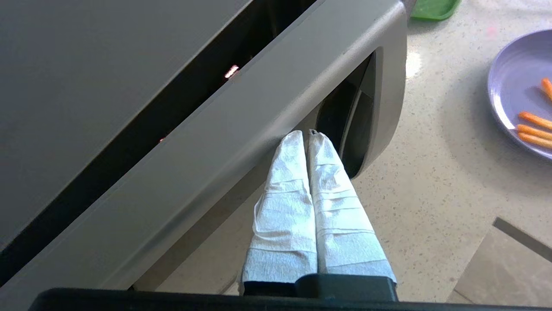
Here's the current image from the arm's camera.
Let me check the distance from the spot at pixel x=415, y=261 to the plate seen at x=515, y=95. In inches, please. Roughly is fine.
11
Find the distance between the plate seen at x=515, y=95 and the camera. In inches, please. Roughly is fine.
15
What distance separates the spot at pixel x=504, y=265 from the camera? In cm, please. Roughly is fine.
33
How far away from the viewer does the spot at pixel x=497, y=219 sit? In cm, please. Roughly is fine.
35
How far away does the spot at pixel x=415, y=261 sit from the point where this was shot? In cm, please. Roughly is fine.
34
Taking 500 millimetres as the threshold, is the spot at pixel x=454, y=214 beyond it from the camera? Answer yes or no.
no
